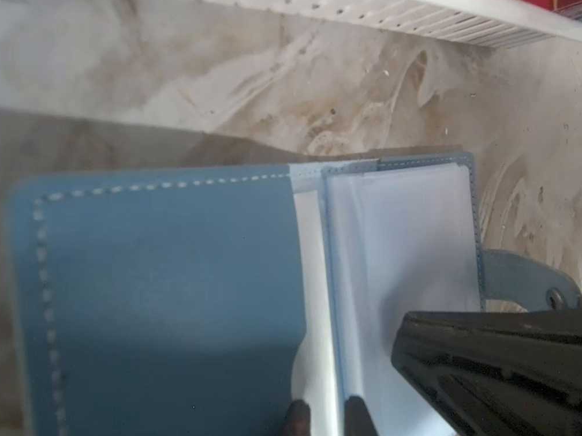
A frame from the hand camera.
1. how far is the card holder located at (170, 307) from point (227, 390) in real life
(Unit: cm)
about 2 cm
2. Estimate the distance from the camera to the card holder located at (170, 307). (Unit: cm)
about 8 cm
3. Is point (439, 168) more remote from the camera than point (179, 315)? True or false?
true
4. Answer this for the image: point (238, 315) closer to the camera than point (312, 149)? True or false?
true
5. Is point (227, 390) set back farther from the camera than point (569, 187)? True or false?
false
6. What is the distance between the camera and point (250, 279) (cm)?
about 9 cm
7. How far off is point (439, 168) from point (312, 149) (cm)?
about 6 cm
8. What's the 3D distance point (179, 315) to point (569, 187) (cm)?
about 26 cm
